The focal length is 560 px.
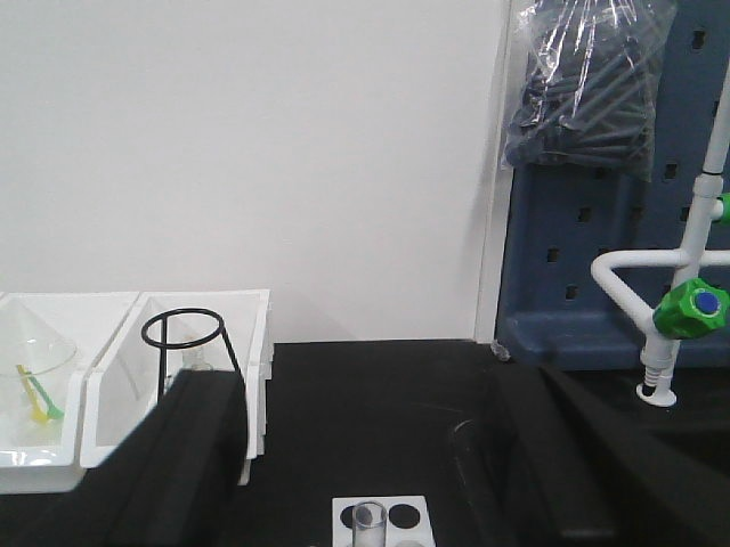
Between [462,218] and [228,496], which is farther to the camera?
[462,218]

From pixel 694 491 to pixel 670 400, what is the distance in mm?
719

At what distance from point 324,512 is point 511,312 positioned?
0.382 m

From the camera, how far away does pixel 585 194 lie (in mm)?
733

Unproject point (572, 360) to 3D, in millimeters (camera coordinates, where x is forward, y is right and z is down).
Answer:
(720, 263, 132)

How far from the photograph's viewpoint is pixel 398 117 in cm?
71.0

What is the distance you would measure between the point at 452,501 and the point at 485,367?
25.5 centimetres

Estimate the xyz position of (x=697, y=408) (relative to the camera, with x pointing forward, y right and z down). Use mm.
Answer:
(684, 398, 183)

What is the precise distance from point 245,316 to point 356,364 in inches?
6.42

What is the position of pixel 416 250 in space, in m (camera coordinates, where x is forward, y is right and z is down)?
(0.775, 0.073, -0.008)

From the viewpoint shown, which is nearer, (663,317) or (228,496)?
(228,496)

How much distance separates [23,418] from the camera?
24.09 inches

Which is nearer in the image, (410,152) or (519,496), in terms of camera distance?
(519,496)

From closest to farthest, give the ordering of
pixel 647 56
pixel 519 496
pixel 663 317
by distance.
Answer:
pixel 519 496 → pixel 663 317 → pixel 647 56

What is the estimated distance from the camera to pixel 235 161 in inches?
28.06

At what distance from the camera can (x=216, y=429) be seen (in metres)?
0.094

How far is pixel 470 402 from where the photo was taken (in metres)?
0.688

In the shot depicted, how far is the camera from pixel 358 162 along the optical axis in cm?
72.6

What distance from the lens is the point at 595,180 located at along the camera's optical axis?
72.7cm

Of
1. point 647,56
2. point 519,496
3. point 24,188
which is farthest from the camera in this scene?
point 24,188

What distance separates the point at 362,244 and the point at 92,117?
14.31 inches

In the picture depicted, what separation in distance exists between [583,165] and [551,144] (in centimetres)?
6.1

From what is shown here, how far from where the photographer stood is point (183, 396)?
0.102 metres
